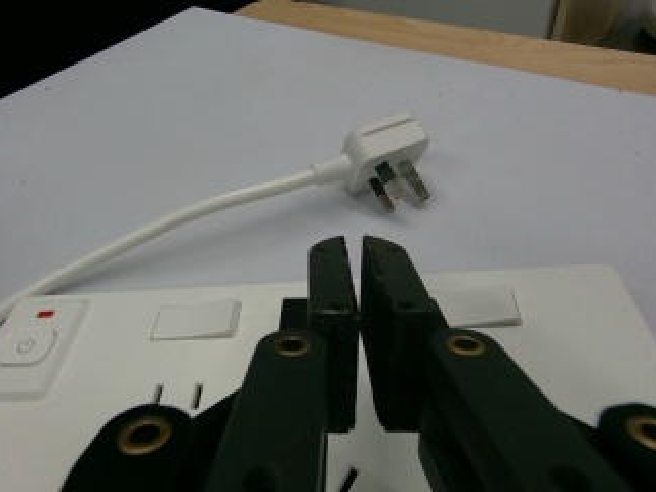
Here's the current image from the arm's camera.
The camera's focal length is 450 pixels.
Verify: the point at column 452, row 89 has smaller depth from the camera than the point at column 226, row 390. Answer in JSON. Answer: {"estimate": false}
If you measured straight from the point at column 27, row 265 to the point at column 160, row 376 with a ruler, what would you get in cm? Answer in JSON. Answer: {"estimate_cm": 13.2}
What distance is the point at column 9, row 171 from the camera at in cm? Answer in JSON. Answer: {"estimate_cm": 28.3}
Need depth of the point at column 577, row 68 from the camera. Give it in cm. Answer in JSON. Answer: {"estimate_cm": 31.4}
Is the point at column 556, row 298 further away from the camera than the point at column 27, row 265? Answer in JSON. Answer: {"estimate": false}
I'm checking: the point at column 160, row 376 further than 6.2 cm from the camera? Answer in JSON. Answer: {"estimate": true}
